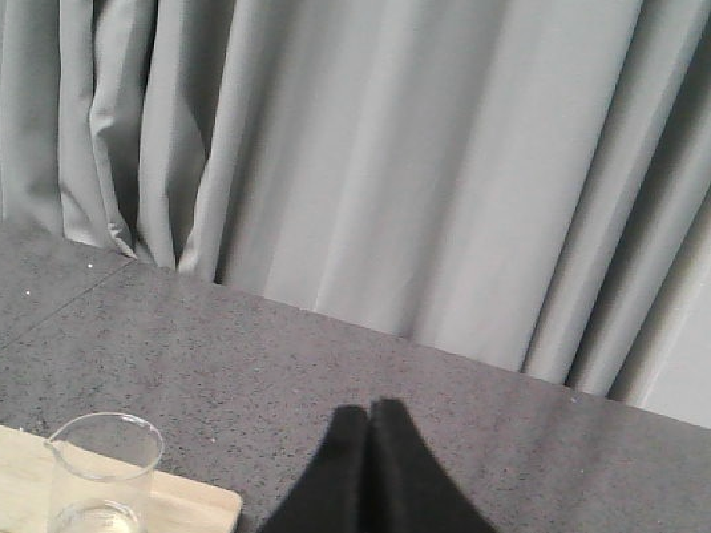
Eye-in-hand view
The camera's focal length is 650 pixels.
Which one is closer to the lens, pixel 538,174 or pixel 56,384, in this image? pixel 56,384
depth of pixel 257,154 about 674 mm
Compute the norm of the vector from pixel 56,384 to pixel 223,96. about 306 mm
